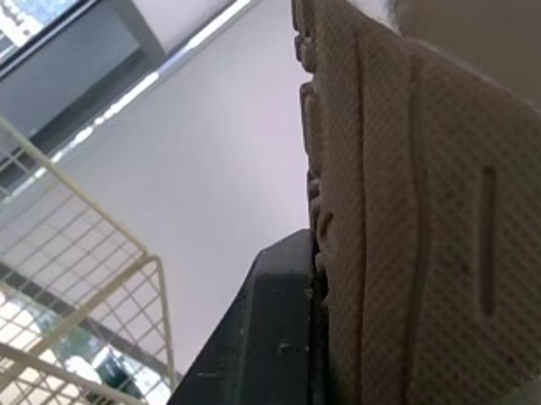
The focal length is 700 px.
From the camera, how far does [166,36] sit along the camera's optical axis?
1146 mm

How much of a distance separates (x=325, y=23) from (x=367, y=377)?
3.4 centimetres

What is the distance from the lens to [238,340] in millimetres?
70

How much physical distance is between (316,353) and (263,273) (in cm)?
1.2

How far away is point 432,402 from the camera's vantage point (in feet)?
0.20

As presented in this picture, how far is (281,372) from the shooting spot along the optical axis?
0.06 metres

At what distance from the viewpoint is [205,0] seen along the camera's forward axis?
1.15 metres

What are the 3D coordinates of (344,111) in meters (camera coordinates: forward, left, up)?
(0.064, -0.007, 0.008)

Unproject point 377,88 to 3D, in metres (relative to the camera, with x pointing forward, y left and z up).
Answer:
(0.061, -0.010, 0.010)

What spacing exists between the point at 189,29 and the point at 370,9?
113.8 cm

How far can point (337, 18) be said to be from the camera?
65 millimetres

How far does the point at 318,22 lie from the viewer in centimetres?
6.9

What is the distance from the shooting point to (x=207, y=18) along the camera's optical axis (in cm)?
117.2

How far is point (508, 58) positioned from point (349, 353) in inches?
1.21

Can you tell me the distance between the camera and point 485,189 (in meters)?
0.06

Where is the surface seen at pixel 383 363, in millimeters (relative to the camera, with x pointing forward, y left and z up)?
(61, -10, -14)
